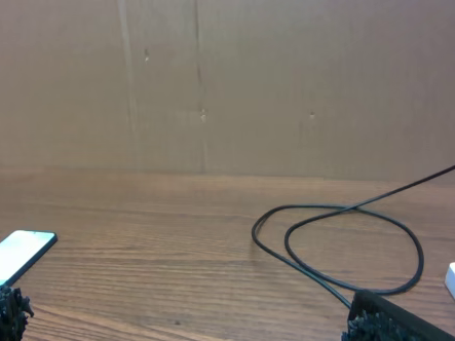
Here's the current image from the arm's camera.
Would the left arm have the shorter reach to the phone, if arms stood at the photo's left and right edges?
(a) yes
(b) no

a

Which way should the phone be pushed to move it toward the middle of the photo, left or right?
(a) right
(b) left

a

